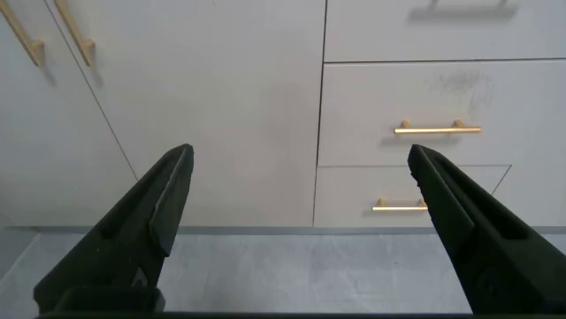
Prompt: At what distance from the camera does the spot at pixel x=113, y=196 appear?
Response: I'd estimate 75.0 centimetres.

